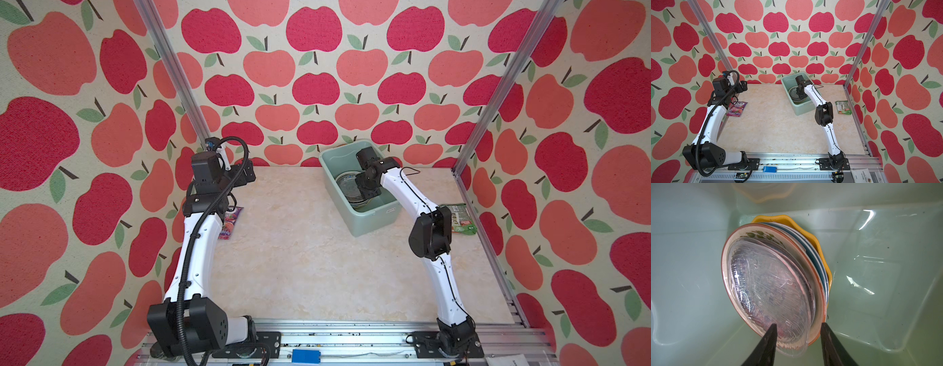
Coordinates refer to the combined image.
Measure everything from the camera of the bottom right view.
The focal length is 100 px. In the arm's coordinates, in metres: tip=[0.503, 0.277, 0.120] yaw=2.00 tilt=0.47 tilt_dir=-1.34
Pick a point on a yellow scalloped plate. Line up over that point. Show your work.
Yellow scalloped plate: pixel (785, 220)
Going straight down, the gripper lands at: (810, 305)
Gap right in the image ~ -0.051 m
Gap up in the image ~ 0.090 m
Image right, in the arm's axes = (cos(yaw), sin(yaw)) = (cos(2.00), sin(2.00)) = (-0.416, 0.909)
Image up, in the arm's axes = (-sin(yaw), cos(yaw)) = (-0.909, -0.416)
Move = gap right * image right + gap up * image up = -0.051 * (-0.416, 0.909) + 0.090 * (-0.909, -0.416) = (-0.061, -0.084) m
Goal = tip + move = (0.503, 0.277) + (-0.061, -0.084) = (0.442, 0.193) m
Length of the move = sqrt((-0.061)**2 + (-0.084)**2) = 0.104 m
Lined up to begin with (within 0.02 m)? 0.104 >= 0.02, so no
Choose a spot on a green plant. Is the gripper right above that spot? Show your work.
Green plant: pixel (761, 234)
Going straight down, the gripper lands at: (810, 305)
Gap right in the image ~ -0.065 m
Gap up in the image ~ 0.074 m
Image right, in the arm's axes = (cos(yaw), sin(yaw)) = (cos(2.00), sin(2.00)) = (-0.416, 0.909)
Image up, in the arm's axes = (-sin(yaw), cos(yaw)) = (-0.909, -0.416)
Move = gap right * image right + gap up * image up = -0.065 * (-0.416, 0.909) + 0.074 * (-0.909, -0.416) = (-0.040, -0.090) m
Goal = tip + move = (0.503, 0.277) + (-0.040, -0.090) = (0.463, 0.187) m
Length of the move = sqrt((-0.040)**2 + (-0.090)**2) = 0.098 m
Lined up (within 0.02 m)? 0.098 >= 0.02, so no
